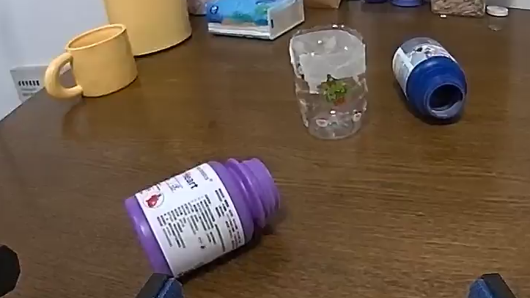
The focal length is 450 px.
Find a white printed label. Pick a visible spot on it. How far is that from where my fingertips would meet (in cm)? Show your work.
Where the fingertips would meet: pixel (330, 280), depth ≈ 12.9 cm
White printed label: pixel (192, 216), depth ≈ 27.2 cm
Ahead = object depth - fingertip depth = 27.2 - 12.9 = 14.3 cm
Right of the fingertips ≈ -8.5 cm
Down from the fingertips ≈ 0.2 cm
Distance = √(ahead² + right² + down²) = √(14.3² + (-8.5)² + 0.2²) = 16.6 cm
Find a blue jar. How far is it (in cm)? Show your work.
Location: (428, 74)
Edge pixels: (404, 93), (459, 65)
Span in the image = √((459 - 404)² + (93 - 65)²) = 62 px
Actual span ≈ 6.1 cm
Depth = focal length · actual span / span in the image = 450 · 6.1 / 62 = 44.3 cm
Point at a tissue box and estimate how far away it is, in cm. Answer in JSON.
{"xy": [253, 15], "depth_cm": 66.7}
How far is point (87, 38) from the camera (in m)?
0.589
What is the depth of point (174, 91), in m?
0.556
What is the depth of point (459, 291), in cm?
27.2
